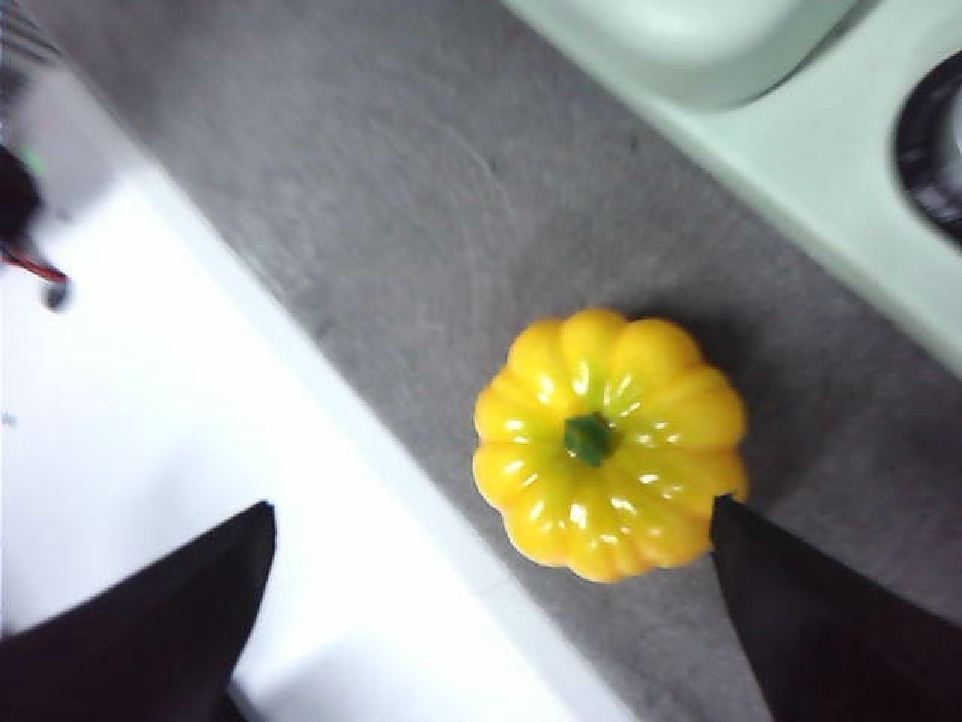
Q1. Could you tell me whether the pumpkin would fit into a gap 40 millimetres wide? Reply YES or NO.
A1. NO

